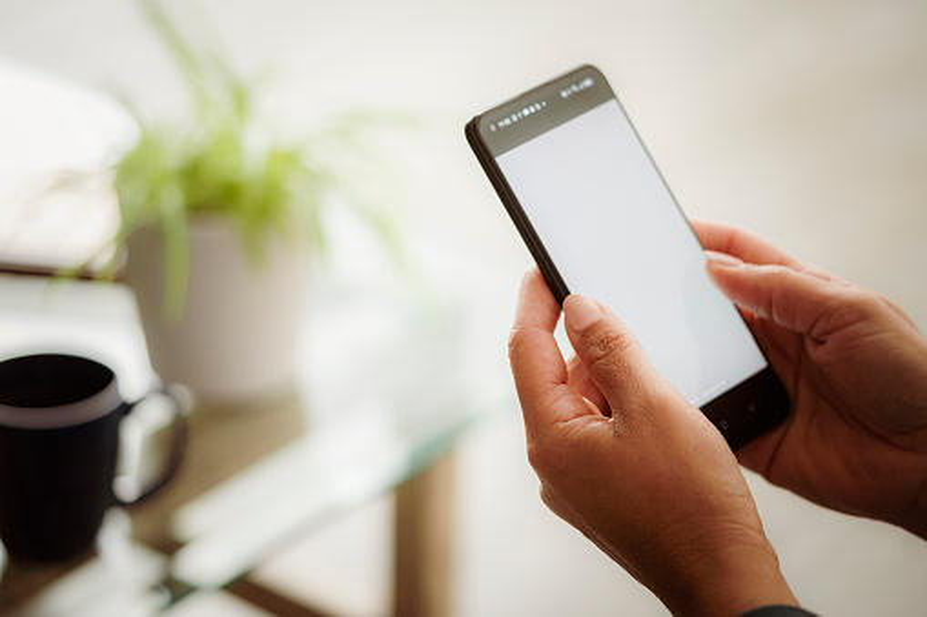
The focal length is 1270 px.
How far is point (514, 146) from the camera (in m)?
0.74
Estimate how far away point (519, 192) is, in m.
0.74
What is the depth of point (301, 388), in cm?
84.1
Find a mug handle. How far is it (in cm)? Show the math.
Location: (175, 441)
Edge pixels: (139, 503), (175, 388)
Span in the image = √((175 − 139)² + (503 − 388)²) = 121 px
Actual span ≈ 7.3 cm
Distance = focal length × actual span / span in the image = 1270 × 7.3 / 121 = 76.6 cm
